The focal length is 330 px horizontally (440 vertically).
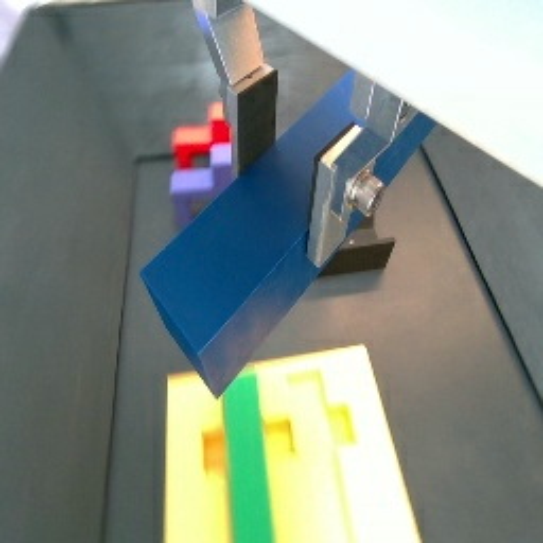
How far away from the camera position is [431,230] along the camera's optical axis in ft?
1.80

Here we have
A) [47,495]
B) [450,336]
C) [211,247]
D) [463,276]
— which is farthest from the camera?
[463,276]

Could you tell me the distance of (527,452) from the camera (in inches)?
15.49

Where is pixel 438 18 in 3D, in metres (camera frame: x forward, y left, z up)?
(0.057, -0.030, 0.033)

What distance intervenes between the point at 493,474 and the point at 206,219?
0.42 m

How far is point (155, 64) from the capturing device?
0.58 meters

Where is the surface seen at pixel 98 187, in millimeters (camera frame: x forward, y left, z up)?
(505, 254, 99)

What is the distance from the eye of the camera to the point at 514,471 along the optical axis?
383 mm

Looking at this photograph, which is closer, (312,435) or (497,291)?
(312,435)

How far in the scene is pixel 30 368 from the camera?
13.45 inches

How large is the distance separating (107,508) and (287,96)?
1.803 ft

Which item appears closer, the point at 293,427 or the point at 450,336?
the point at 293,427

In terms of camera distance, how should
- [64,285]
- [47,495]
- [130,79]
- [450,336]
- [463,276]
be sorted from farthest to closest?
[130,79]
[463,276]
[450,336]
[64,285]
[47,495]

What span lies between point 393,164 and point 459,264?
0.39m

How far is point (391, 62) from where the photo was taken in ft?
0.21

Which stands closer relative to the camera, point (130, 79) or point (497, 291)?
point (497, 291)

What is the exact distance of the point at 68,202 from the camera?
17.73 inches

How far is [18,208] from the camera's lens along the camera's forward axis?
0.39 metres

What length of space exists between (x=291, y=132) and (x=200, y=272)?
0.266 feet

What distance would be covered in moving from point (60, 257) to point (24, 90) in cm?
19.6

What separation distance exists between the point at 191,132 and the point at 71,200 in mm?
197

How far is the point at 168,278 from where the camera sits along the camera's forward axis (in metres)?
0.14

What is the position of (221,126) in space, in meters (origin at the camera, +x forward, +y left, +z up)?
(0.517, 0.068, 0.173)
